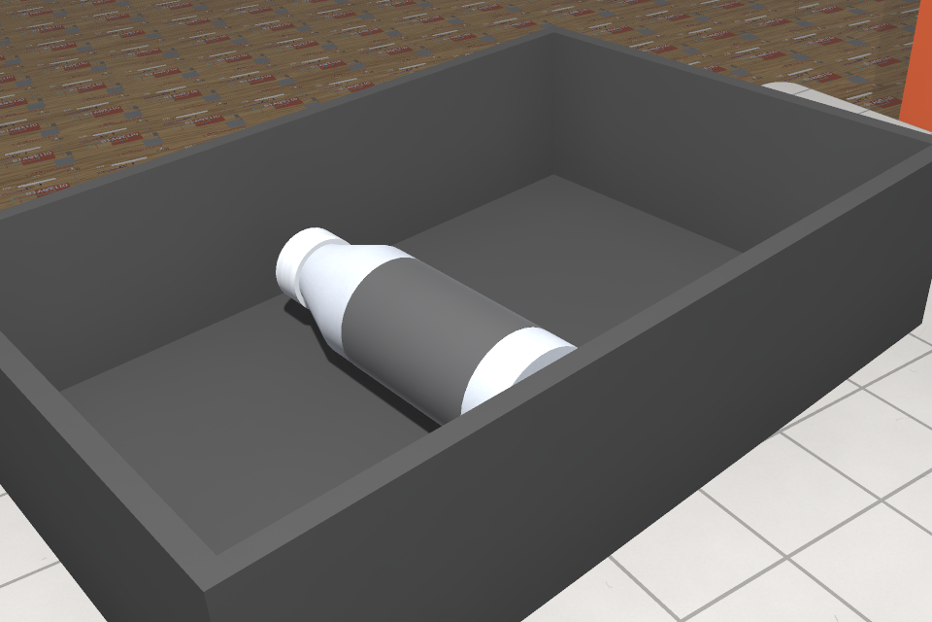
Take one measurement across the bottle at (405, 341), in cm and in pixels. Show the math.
Actual size: about 4.3 cm
Endpoints: (382, 384), (443, 274)
Size in the image = sqrt((443 - 382)^2 + (384 - 274)^2) = 126 px
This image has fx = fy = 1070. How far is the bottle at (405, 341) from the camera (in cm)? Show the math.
Distance from the camera = focal length * actual size / size in the image = 1070 * 4.3 / 126 = 36.5 cm
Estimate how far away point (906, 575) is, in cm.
30.6
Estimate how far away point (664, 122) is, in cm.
46.5
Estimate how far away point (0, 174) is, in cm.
233.3
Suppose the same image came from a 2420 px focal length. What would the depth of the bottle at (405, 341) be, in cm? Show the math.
Distance from the camera = focal length * actual size / size in the image = 2420 * 4.3 / 126 = 82.6 cm
